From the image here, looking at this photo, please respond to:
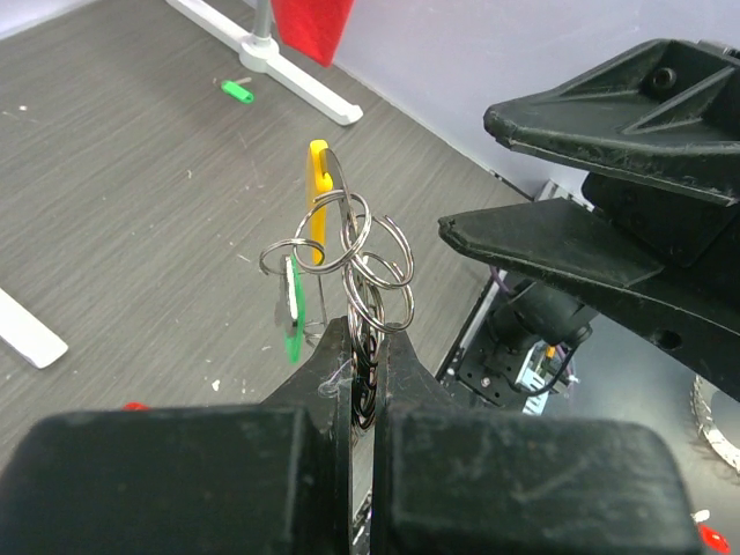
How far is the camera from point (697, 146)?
0.110m

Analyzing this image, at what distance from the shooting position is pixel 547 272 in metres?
0.136

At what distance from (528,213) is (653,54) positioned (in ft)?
0.198

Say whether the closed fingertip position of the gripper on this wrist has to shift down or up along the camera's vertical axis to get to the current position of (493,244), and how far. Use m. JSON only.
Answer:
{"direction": "up", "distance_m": 0.027}

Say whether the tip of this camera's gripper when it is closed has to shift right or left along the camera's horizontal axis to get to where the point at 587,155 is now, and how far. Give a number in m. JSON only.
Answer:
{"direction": "right", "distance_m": 0.057}

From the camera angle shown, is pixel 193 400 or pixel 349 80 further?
pixel 349 80

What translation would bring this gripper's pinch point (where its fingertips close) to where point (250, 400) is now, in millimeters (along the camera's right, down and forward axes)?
(-121, 108, 316)

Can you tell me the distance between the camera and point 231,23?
2.257ft

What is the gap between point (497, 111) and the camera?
114 millimetres

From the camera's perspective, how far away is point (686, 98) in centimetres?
12.4

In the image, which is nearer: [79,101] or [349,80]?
[79,101]

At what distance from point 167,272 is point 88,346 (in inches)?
4.24

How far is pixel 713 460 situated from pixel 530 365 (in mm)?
281

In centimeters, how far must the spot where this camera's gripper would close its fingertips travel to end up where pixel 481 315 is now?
46.5

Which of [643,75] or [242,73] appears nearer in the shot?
[643,75]

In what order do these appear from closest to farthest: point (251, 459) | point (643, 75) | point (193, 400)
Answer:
1. point (251, 459)
2. point (643, 75)
3. point (193, 400)

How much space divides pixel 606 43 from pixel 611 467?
694 mm

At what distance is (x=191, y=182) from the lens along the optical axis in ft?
1.848

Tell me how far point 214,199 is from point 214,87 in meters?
0.196

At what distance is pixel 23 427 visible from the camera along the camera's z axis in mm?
400

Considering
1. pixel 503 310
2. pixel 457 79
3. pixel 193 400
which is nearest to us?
pixel 193 400

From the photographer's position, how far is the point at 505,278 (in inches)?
24.09

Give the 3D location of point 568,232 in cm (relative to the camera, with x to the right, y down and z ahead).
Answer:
(6.6, -1.6, 15.1)

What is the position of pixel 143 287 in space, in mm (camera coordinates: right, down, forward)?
(-245, 8, 488)

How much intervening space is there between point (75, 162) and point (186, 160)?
0.124m

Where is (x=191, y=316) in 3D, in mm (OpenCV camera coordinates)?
(-193, 40, 488)

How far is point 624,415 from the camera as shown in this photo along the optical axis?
58.7 centimetres
